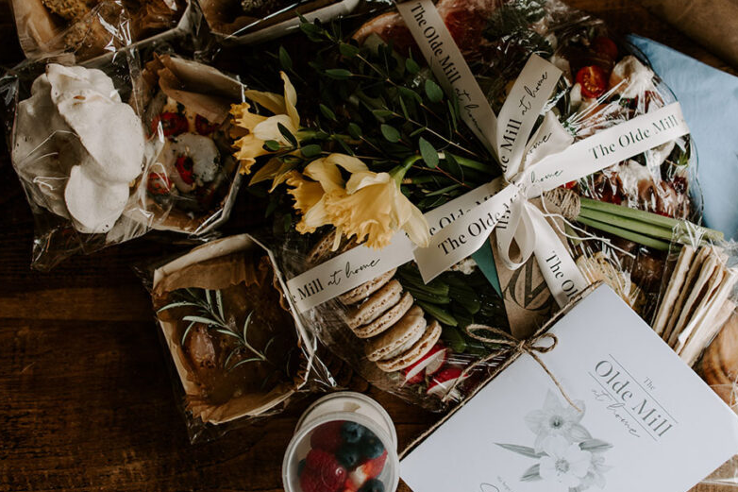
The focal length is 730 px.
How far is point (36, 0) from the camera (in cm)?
48.3
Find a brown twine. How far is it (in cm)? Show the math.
Pixel: (516, 347)
Opposite edges: (465, 331), (581, 410)
Size in pixels = √((581 - 465)² + (410 - 331)²) = 140 px
Actual size ≈ 9.0 cm
Distance = focal length × actual size / size in pixels = 730 × 9.0 / 140 = 46.9 cm
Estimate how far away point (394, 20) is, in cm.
49.7
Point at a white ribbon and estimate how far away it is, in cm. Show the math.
Pixel: (505, 191)
Opposite edges: (302, 310), (677, 103)
Size in pixels = √((677 - 302)² + (310 - 103)²) = 428 px
Actual size ≈ 27.0 cm
Distance = focal length × actual size / size in pixels = 730 × 27.0 / 428 = 46.1 cm
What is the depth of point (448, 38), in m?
0.477
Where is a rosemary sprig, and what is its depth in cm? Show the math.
Pixel: (218, 325)
Opposite edges: (175, 291), (274, 365)
Size in pixels = √((274 - 175)² + (365 - 291)²) = 124 px
Actual size ≈ 8.3 cm
Distance = focal length × actual size / size in pixels = 730 × 8.3 / 124 = 48.9 cm
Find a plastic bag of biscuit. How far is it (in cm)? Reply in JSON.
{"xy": [729, 338], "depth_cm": 47.4}
